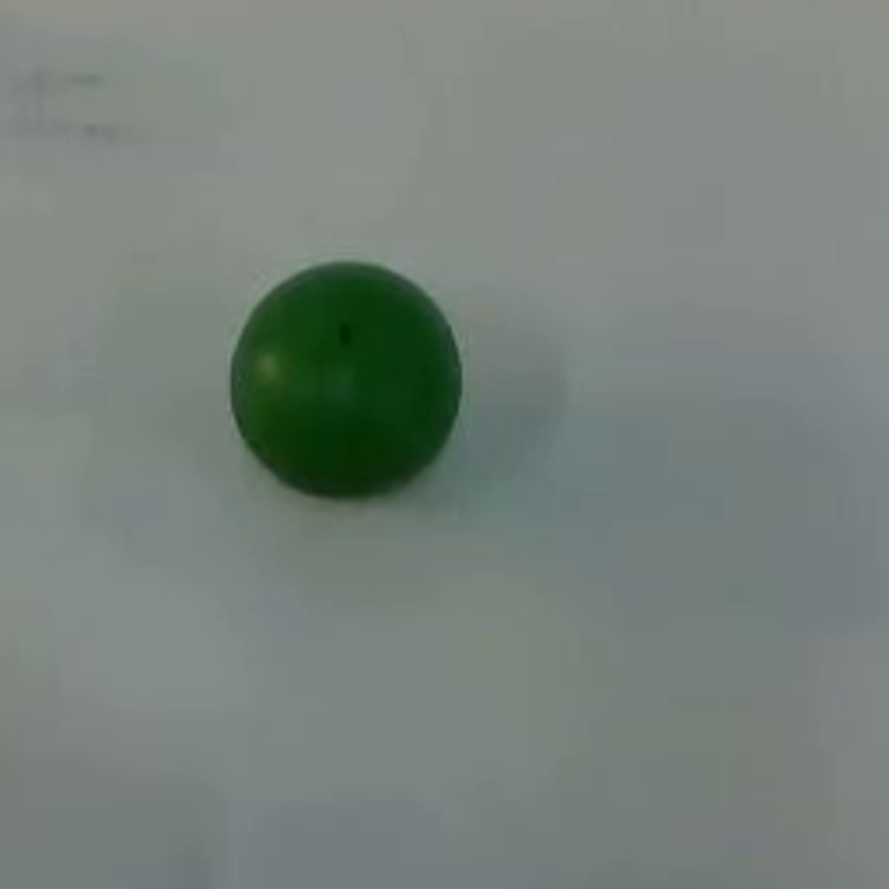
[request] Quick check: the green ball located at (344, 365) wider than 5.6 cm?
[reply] no
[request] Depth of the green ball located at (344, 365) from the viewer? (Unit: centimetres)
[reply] Roughly 38.8 cm.
